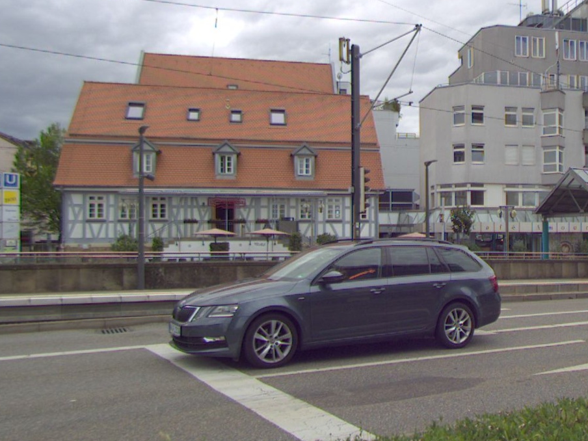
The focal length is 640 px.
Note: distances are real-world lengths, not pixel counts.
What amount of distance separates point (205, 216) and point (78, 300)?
23560 mm

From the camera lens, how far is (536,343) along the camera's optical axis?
857 cm

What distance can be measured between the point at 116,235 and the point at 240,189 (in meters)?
7.33

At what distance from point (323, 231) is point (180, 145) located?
34.1ft

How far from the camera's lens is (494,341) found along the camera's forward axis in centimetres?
890

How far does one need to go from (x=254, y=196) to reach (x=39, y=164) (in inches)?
814

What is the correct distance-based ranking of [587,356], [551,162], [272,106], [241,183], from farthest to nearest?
[551,162] → [272,106] → [241,183] → [587,356]

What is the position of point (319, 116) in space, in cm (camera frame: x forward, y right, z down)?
(4333, 179, -667)

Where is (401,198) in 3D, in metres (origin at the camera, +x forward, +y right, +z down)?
(55.14, 9.39, -1.85)

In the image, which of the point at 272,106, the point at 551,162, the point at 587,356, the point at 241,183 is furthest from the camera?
the point at 551,162

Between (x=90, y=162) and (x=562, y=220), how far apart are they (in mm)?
32911

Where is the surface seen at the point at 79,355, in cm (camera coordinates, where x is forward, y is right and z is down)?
(908, -274, 170)

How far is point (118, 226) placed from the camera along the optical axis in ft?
127

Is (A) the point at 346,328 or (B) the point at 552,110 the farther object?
(B) the point at 552,110

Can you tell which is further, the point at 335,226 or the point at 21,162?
the point at 21,162

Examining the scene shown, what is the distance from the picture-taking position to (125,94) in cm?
4392

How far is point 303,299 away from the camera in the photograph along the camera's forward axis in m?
7.70

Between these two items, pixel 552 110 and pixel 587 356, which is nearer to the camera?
pixel 587 356

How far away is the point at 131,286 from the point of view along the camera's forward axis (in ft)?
58.9

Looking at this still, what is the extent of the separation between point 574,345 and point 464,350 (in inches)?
64.1

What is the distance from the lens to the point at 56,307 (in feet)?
51.0

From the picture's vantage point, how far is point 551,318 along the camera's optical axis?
11.2 meters

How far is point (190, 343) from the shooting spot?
7629 mm
